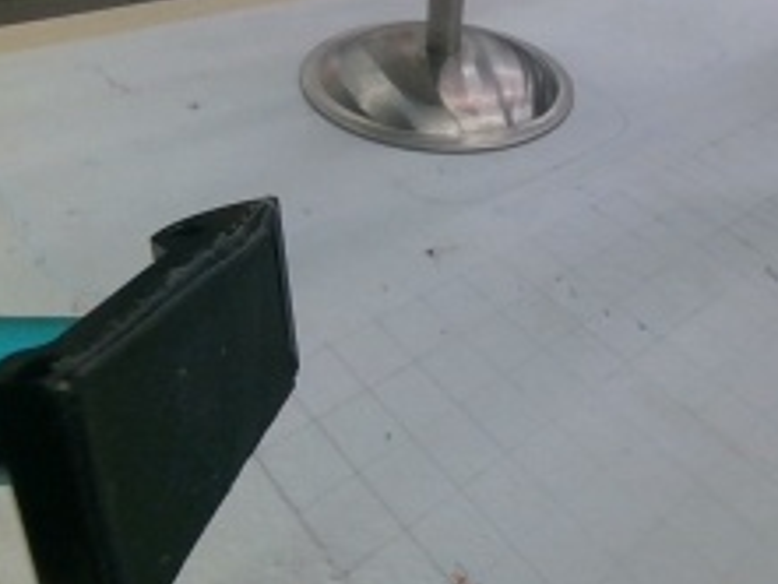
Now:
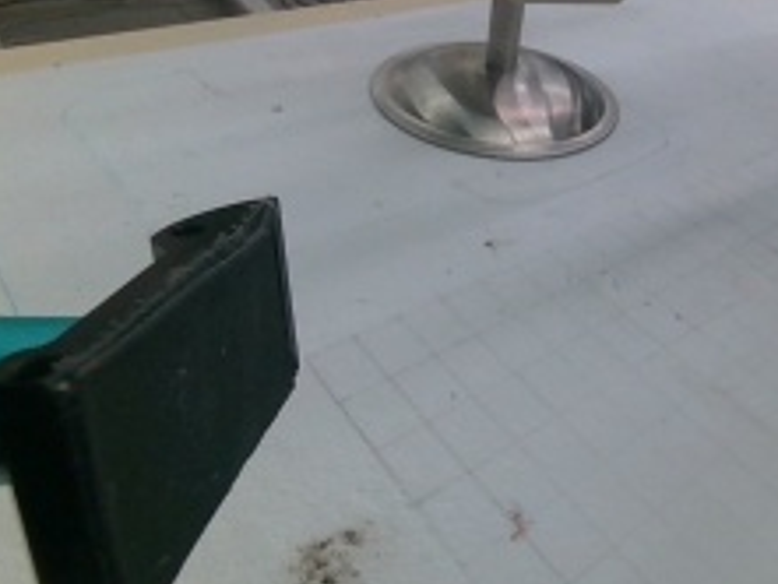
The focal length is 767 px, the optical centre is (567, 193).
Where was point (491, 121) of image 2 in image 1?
[435, 110]
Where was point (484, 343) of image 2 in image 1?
[424, 370]
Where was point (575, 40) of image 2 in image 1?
[527, 15]
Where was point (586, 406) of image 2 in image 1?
[540, 439]
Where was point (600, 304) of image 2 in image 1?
[555, 316]
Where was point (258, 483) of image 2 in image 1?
hidden
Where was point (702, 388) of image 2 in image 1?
[669, 409]
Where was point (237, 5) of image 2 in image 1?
out of view
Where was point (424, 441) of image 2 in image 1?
[354, 495]
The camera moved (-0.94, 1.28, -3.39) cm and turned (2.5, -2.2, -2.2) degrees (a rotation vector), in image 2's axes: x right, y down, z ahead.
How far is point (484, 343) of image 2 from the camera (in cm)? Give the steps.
Match in image 1: (424, 370)
Lens distortion: small
Corrected for the turn = (424, 370) rotated by (-2.5, 2.2, 2.2) degrees = (446, 399)
Shift in y = 399 − 343 = 56 px
Pixels from centre = 399 − 193 = 206 px
Depth = (focal length × move down − pixels from centre × move ahead) ÷ shift = (767 × 1.28 − 206 × (-3.39)) ÷ 56 = (981.76 − (-698.34)) ÷ 56 = 1680.1 ÷ 56 = 30.0 cm
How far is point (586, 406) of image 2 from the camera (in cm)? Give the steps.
Match in image 1: (540, 439)
Lens distortion: small
Corrected for the turn = (540, 439) rotated by (-2.5, 2.2, 2.2) degrees = (559, 476)
Shift in y = 476 − 406 = 70 px
Pixels from centre = 476 − 193 = 283 px
Depth = (focal length × move down − pixels from centre × move ahead) ÷ shift = (767 × 1.28 − 283 × (-3.39)) ÷ 70 = (981.76 − (-959.37)) ÷ 70 = 1941.13 ÷ 70 = 27.7 cm
